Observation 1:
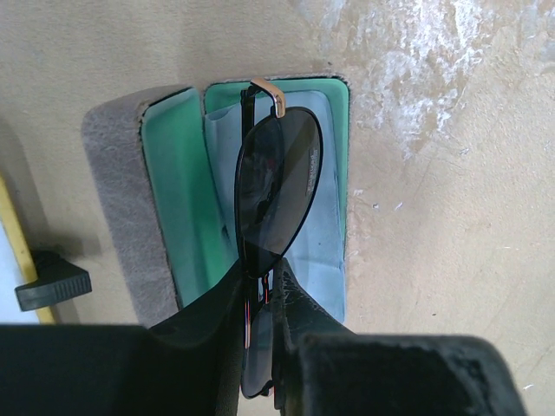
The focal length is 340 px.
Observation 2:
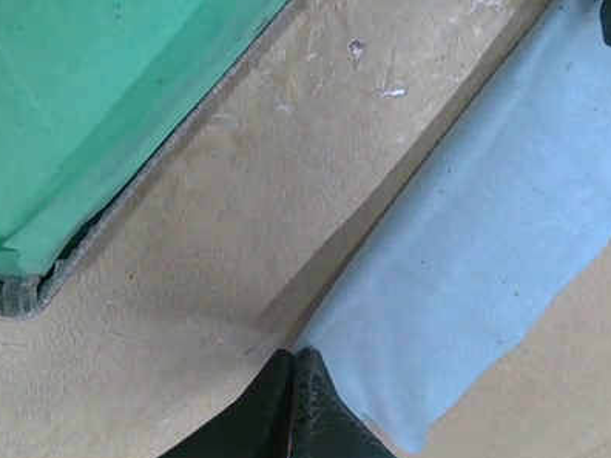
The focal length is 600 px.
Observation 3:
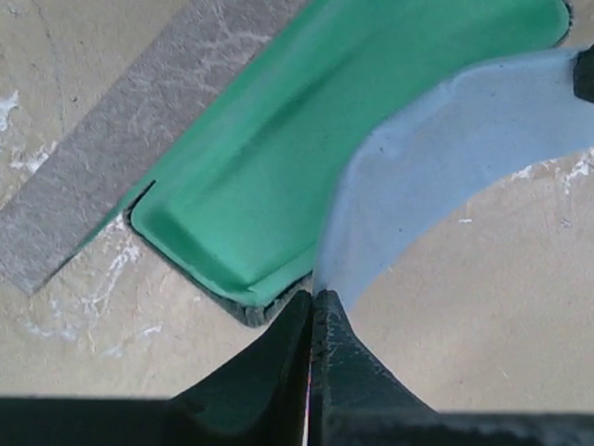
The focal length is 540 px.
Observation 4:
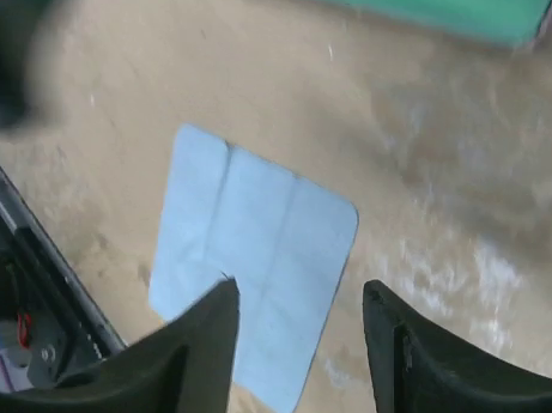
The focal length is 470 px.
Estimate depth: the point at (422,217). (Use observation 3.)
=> Its depth is about 17.8 centimeters.
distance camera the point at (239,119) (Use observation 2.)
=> Somewhere near 13.3 centimeters.
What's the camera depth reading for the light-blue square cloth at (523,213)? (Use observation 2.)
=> Around 15.7 centimeters.
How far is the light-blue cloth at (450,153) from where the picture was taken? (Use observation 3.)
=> Around 16.7 centimeters.
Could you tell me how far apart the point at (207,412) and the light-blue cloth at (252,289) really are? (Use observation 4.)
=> It comes to 16.8 centimeters.
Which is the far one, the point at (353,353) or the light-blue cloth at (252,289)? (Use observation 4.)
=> That's the light-blue cloth at (252,289).
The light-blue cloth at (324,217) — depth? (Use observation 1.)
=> I'd say 17.9 centimeters.
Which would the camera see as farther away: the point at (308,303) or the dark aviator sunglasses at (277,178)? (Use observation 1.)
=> The dark aviator sunglasses at (277,178) is further away.
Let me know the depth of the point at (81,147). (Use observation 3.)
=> That's 11.4 centimeters.
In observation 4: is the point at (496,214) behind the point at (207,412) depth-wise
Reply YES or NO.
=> YES
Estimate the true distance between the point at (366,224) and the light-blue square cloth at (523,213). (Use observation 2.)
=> The distance is about 4.3 centimeters.
